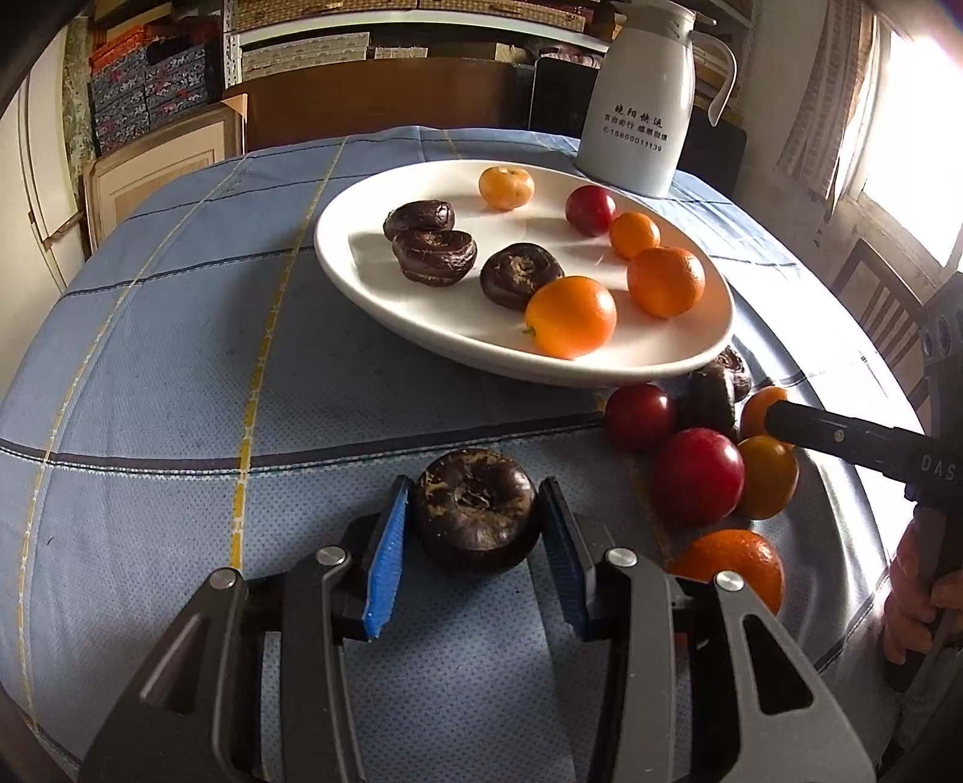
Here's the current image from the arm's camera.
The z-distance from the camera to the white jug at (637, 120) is 32 centimetres.
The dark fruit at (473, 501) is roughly 4 centimetres across.
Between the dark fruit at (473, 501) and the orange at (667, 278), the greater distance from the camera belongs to the orange.
